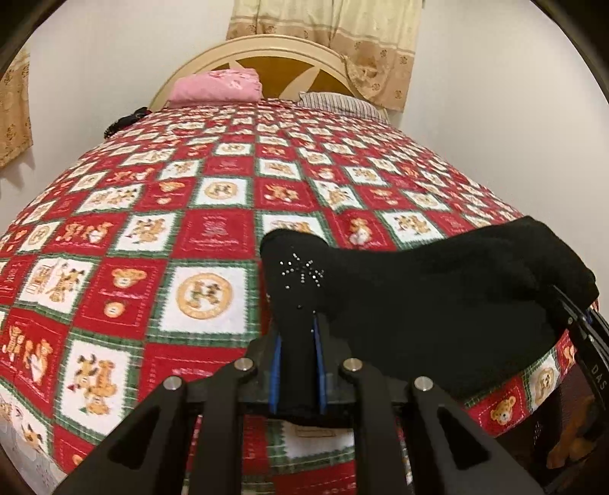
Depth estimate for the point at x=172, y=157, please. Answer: 0.417 m.
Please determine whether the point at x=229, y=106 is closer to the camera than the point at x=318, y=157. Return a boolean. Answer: False
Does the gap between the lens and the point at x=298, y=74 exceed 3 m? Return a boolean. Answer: False
